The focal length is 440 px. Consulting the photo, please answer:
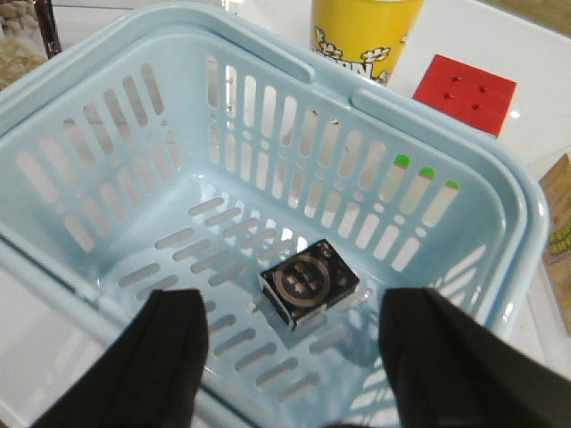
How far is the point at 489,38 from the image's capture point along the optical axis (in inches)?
25.43

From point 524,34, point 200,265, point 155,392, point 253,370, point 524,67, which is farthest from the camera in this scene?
point 524,34

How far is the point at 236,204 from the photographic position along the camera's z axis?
17.95 inches

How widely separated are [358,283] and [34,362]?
0.28 m

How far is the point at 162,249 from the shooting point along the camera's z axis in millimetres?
420

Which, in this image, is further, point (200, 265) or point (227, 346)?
point (200, 265)

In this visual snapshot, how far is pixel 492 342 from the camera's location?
0.278ft

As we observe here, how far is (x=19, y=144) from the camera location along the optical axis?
0.895ft

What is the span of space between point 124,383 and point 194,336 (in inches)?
0.93

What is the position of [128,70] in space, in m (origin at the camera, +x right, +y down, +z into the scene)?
(-0.114, -0.098, 0.325)

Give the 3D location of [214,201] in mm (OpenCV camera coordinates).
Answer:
(-71, -3, 456)

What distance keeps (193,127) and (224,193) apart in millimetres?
80

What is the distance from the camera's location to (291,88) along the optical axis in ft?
1.06

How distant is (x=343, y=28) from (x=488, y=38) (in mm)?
346

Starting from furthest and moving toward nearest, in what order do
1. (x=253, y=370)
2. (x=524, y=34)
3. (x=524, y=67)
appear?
(x=524, y=34) → (x=524, y=67) → (x=253, y=370)

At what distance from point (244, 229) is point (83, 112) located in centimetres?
18.8

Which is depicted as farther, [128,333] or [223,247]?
[223,247]

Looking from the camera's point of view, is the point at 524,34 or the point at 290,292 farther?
the point at 524,34

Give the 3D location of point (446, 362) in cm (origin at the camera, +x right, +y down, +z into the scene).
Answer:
(3.2, 3.1, 8.7)

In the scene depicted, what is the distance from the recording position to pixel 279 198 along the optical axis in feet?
1.43

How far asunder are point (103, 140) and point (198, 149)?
0.361 ft

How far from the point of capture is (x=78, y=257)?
376 mm

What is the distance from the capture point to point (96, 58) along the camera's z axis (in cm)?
29.9
